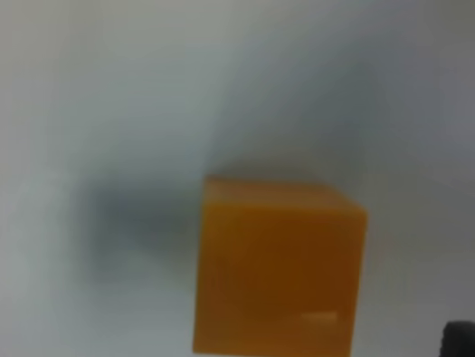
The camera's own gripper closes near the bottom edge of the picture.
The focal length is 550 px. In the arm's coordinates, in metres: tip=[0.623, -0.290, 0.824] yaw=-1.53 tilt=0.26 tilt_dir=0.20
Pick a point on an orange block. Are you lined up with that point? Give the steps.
Orange block: pixel (280, 254)
Spot straight below the gripper: (197, 320)
Gap right in the image ≈ 0.021 m
Gap up in the image ≈ 0.018 m
Image right, in the arm's axes = (cos(yaw), sin(yaw)) = (cos(-1.53), sin(-1.53)) = (0.041, -0.999)
Image up, in the arm's axes = (-sin(yaw), cos(yaw)) = (0.999, 0.041)
Move = gap right × image right + gap up × image up = 0.021 × (0.041, -0.999) + 0.018 × (0.999, 0.041) = (0.019, -0.020) m
Goal = tip + move = (0.623, -0.290) + (0.019, -0.020) = (0.642, -0.310) m
Distance to move = √(0.019² + (-0.020)²) = 0.028 m
Lined up (within 0.02 m)? 0.028 ≥ 0.02, so no
